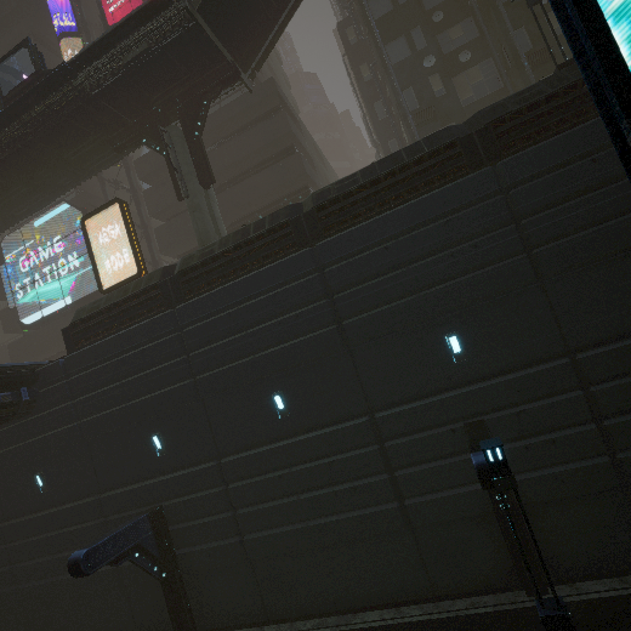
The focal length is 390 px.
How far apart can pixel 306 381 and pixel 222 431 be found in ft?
12.6

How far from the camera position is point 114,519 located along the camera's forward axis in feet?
50.2

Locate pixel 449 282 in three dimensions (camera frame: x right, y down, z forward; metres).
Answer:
(4.10, -0.99, 11.90)

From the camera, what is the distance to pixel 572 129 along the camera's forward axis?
36.5 feet

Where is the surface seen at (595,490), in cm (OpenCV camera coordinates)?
(766, 482, 1036)

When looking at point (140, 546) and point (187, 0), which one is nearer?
point (140, 546)

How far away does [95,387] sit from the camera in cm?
1596

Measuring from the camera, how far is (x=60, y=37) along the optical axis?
31.4 metres

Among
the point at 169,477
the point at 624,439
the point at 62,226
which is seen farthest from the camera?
the point at 62,226

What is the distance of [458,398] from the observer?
11.6 m

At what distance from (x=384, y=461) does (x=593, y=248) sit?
8.60 m

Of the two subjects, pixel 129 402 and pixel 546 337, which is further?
pixel 129 402

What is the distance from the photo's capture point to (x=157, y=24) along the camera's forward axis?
16.8 metres

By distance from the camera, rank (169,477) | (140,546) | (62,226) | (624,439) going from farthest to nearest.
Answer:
(62,226) → (169,477) → (140,546) → (624,439)

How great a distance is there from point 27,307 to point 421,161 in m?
33.3

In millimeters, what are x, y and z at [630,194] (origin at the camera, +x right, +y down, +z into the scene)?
(8422, -3196, 10524)

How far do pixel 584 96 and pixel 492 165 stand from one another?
305 cm

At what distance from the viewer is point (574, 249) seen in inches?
427

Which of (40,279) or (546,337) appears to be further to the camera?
(40,279)

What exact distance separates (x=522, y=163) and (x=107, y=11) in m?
32.0

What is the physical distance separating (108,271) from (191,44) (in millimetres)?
18230

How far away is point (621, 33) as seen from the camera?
1.16m

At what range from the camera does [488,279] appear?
11495 mm
